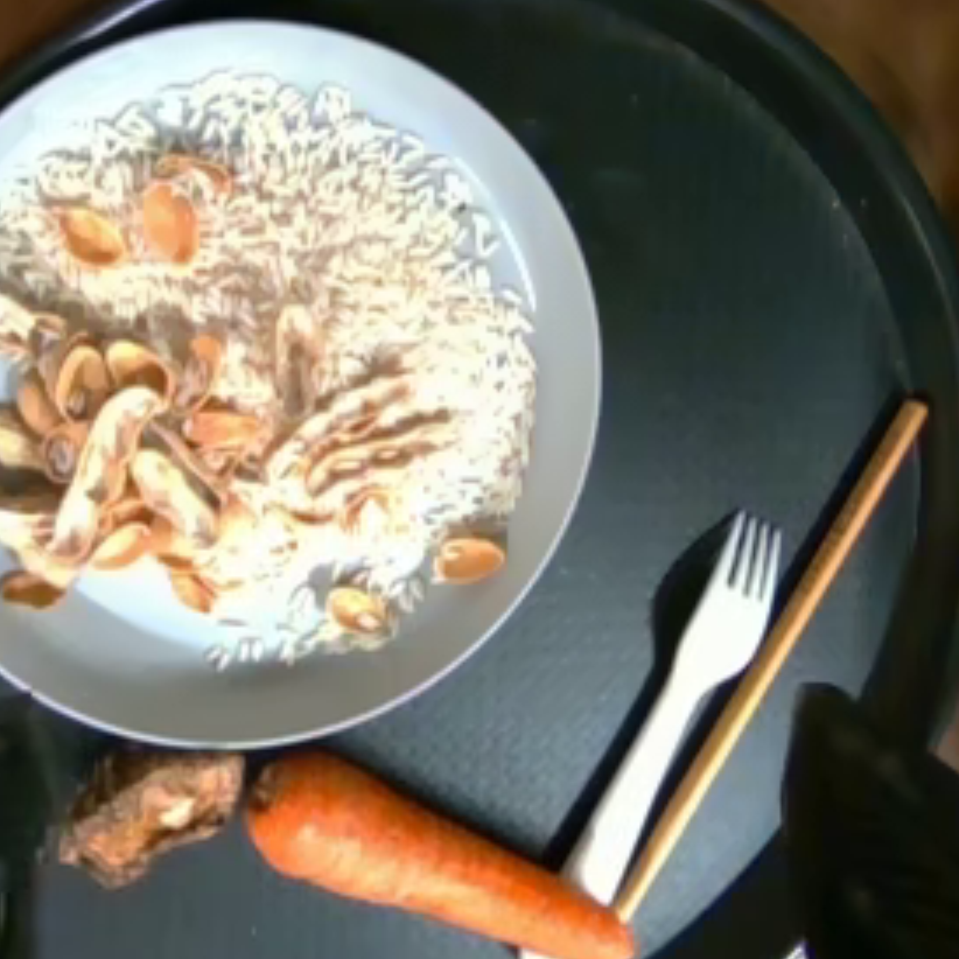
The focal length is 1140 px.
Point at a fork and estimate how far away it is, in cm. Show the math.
Position in the image: (729, 614)
Endpoints: (595, 893), (772, 528)
Size in pixels = √((772 - 595)² + (893 - 528)²) = 406 px
Real size ≈ 12.8 cm
Distance from the camera = focal length · real size / size in pixels = 1140 · 12.8 / 406 = 35.9 cm
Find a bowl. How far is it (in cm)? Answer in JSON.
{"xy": [110, 656], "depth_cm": 29.9}
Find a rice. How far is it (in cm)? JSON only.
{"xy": [348, 236], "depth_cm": 29.8}
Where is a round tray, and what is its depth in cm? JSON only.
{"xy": [715, 152], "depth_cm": 34.3}
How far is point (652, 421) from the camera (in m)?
0.349
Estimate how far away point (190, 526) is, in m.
0.286
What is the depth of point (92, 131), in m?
0.278
